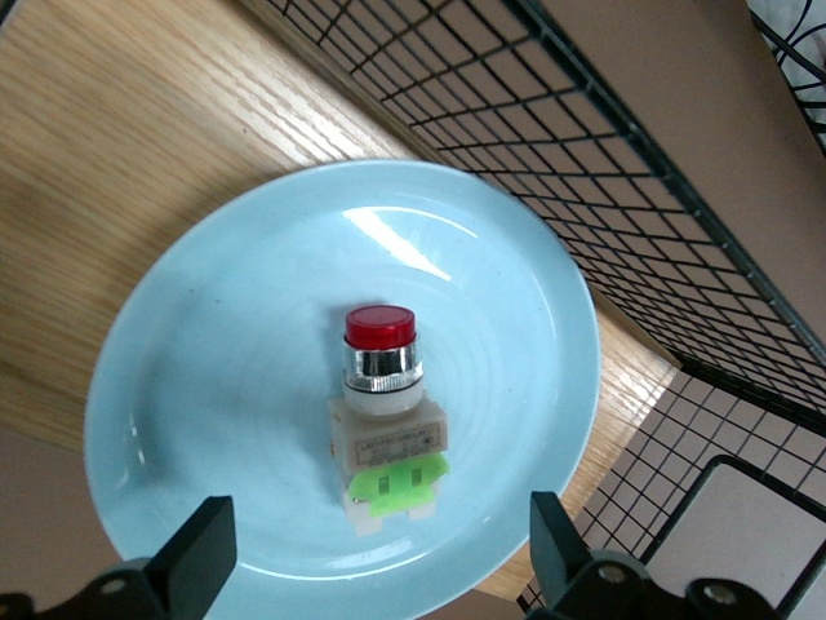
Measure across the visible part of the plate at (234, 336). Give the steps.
True size ≈ 18.4 cm
Edges: (89, 390), (598, 390)
Size in pixels = 598 − 89 = 509 px
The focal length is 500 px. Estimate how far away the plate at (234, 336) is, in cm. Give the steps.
Distance from the camera = focal length × true size ÷ size in pixels = 500 × 18.4 ÷ 509 = 18.1 cm
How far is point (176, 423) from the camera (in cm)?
16.7
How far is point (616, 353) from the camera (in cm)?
23.8
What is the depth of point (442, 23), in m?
0.100
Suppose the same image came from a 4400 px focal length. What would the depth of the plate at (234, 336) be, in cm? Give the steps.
Distance from the camera = focal length × true size ÷ size in pixels = 4400 × 18.4 ÷ 509 = 159.1 cm
